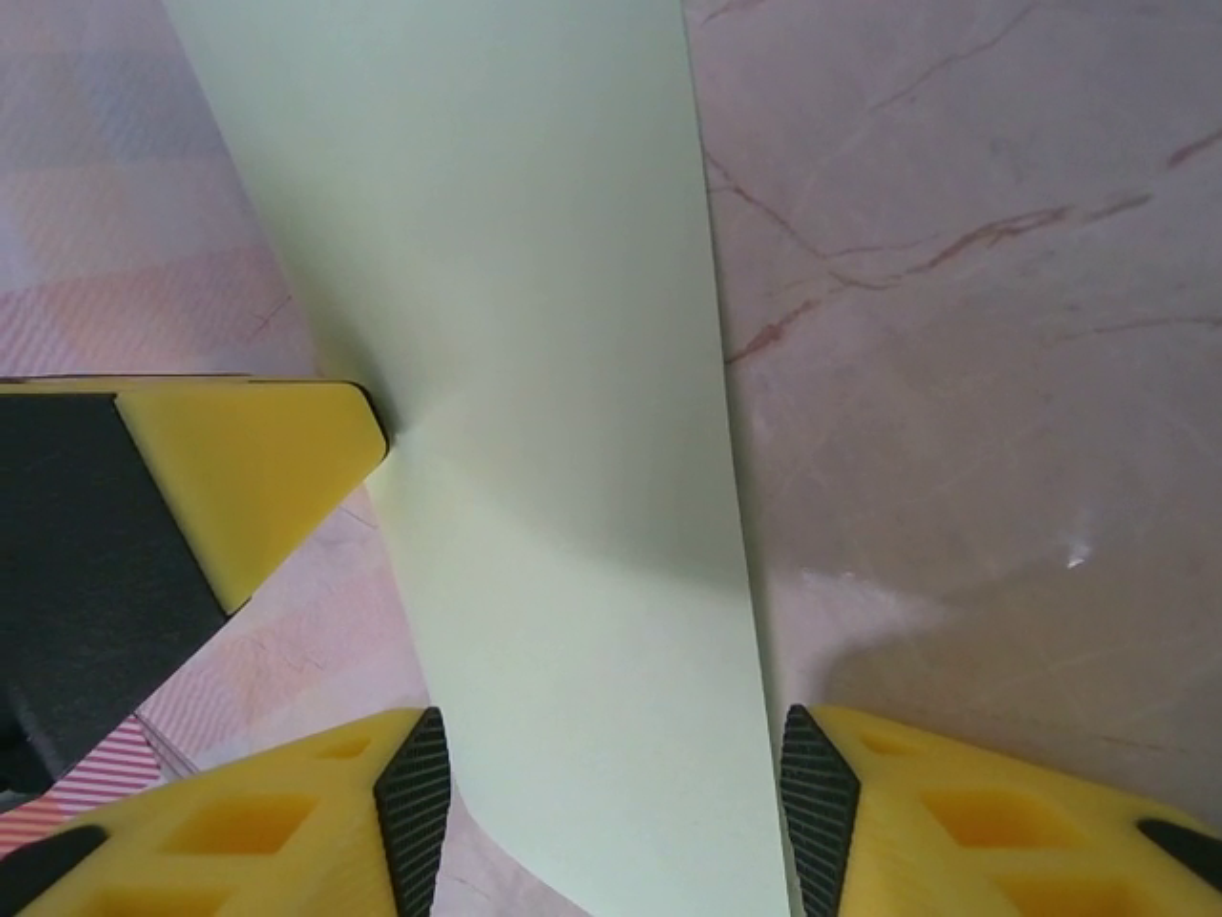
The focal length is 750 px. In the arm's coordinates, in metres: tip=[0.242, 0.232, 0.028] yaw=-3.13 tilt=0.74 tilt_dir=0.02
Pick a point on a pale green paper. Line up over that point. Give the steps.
Pale green paper: pixel (472, 176)
Going straight down, the gripper lands at: (706, 664)
Error right in the image: about -0.040 m
Error up in the image: about 0.062 m
Image right, in the arm's axes = (cos(yaw), sin(yaw)) = (cos(-3.13), sin(-3.13)) = (-1.000, -0.012)
Image up, in the arm's axes = (-sin(yaw), cos(yaw)) = (0.012, -1.000)
Move = error right * image right + error up * image up = -0.040 * (-1.000, -0.012) + 0.062 * (0.012, -1.000) = (0.041, -0.062) m
New position = tip + move = (0.242, 0.232) + (0.041, -0.062) = (0.283, 0.170) m
Distance to move = sqrt(0.041^2 + (-0.062)^2) = 0.074 m
Lined up before moving (within 0.02 m)? 0.074 >= 0.02, so no
